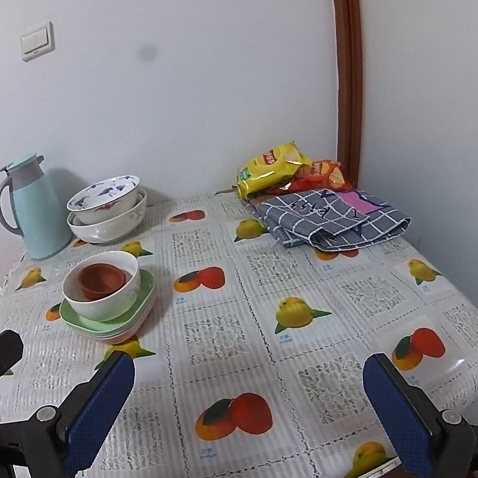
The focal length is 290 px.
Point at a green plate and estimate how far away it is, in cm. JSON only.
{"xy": [84, 326], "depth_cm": 36.6}
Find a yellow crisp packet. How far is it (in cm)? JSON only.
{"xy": [278, 164], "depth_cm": 62.6}
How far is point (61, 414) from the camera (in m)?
0.07
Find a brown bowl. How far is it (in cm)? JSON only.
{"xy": [99, 281], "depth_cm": 39.2}
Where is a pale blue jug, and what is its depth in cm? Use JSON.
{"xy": [40, 216], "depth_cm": 51.2}
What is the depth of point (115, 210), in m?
0.54
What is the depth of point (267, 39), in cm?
55.4
